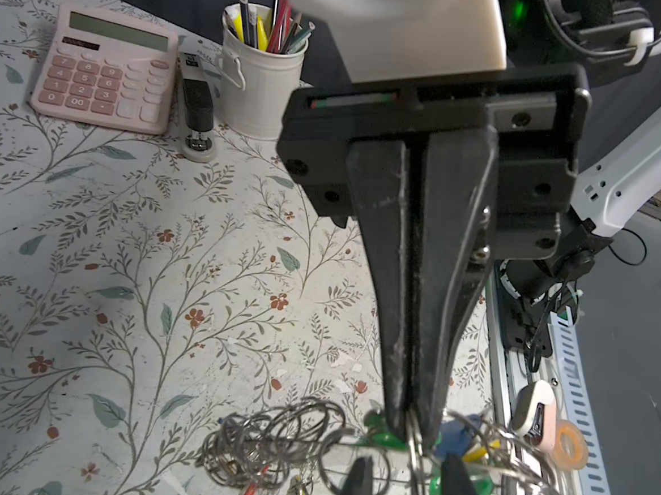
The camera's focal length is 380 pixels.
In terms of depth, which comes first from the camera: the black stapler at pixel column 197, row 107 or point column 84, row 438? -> point column 84, row 438
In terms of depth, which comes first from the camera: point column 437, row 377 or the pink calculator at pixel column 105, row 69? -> point column 437, row 377
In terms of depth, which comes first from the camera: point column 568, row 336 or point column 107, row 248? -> point column 107, row 248
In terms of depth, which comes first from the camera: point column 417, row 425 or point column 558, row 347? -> point column 417, row 425
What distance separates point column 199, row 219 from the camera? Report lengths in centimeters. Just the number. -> 44.2
